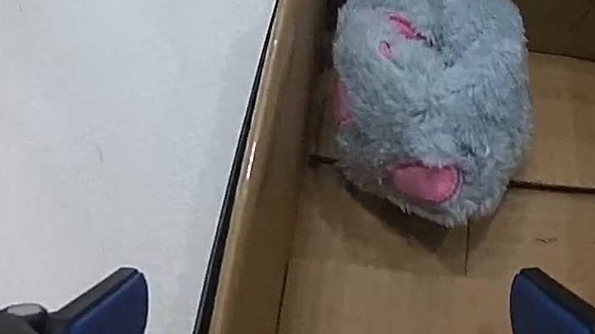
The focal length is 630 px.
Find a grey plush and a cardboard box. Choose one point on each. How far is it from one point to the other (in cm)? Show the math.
Grey plush: pixel (431, 55), depth ≈ 21.2 cm
Cardboard box: pixel (360, 324), depth ≈ 23.3 cm
Gap across the image ≈ 10.2 cm
Depth gap = 23.3 - 21.2 = 2.1 cm
Total distance = √(gap across the image² + depth gap²) = √(10.2² + 2.1²) = 10.4 cm
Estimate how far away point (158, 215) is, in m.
0.27
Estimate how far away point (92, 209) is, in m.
0.27
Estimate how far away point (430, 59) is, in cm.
21.1
